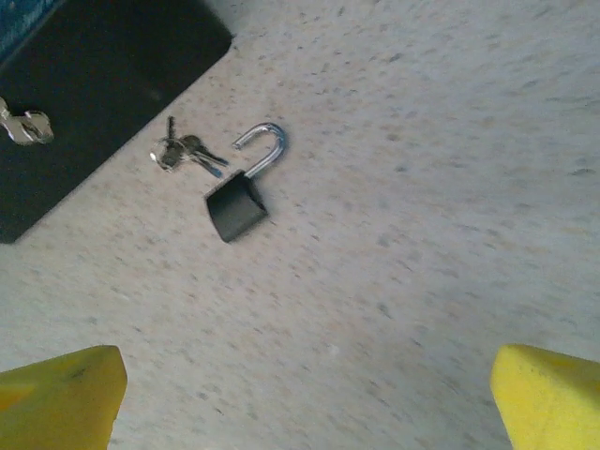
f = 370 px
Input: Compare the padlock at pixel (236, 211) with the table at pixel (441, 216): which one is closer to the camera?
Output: The table is closer.
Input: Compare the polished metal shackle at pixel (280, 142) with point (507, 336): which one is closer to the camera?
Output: Point (507, 336) is closer.
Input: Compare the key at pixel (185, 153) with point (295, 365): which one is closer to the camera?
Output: Point (295, 365) is closer.
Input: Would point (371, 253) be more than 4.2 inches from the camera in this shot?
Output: yep
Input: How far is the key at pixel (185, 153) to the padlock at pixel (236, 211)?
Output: Around 66 millimeters.
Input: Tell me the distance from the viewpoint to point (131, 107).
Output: Roughly 230 millimeters from the viewpoint.
